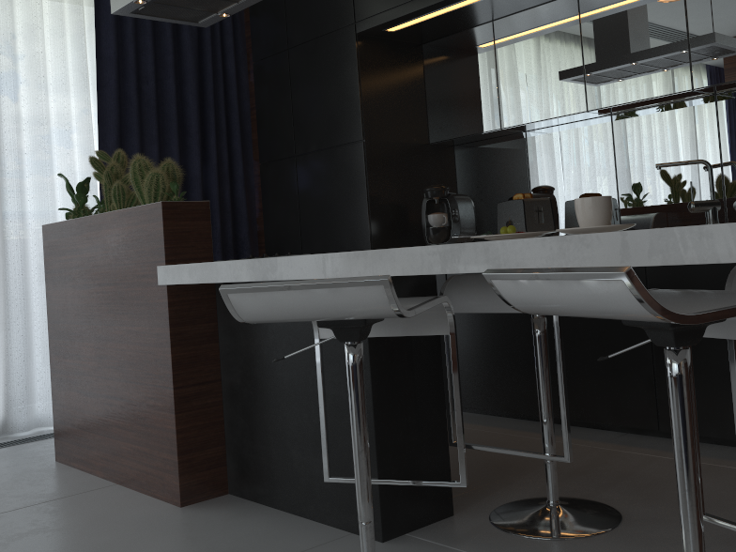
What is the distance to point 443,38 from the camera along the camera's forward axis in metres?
4.33

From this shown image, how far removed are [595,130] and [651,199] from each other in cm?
44

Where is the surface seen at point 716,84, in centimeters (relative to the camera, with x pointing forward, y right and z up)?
(328, 139, 76)

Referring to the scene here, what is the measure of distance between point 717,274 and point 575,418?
0.83m

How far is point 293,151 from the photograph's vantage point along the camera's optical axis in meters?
4.59

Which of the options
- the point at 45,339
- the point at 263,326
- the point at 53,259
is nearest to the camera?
the point at 263,326

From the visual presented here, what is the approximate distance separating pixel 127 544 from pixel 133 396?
0.62 m

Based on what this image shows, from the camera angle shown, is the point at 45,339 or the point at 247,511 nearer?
the point at 247,511

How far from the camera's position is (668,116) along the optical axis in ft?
12.0

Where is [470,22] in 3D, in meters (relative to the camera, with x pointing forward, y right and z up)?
(4.08, 0.51, 1.27)

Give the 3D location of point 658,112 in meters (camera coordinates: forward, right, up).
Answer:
(3.68, 1.30, 0.73)

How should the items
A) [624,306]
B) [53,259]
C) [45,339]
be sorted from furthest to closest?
[45,339] > [53,259] > [624,306]

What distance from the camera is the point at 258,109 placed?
4.81 m

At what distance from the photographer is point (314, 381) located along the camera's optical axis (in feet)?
7.79

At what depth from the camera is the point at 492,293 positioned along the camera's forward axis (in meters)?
2.17

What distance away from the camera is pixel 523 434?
332cm

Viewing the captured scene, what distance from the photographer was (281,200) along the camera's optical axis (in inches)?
185

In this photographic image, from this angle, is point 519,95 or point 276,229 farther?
point 276,229

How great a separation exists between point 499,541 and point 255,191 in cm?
315

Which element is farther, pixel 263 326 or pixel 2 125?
pixel 2 125

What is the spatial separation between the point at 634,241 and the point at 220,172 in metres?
3.66

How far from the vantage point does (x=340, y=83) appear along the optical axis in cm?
425

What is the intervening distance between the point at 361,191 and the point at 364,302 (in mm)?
2604
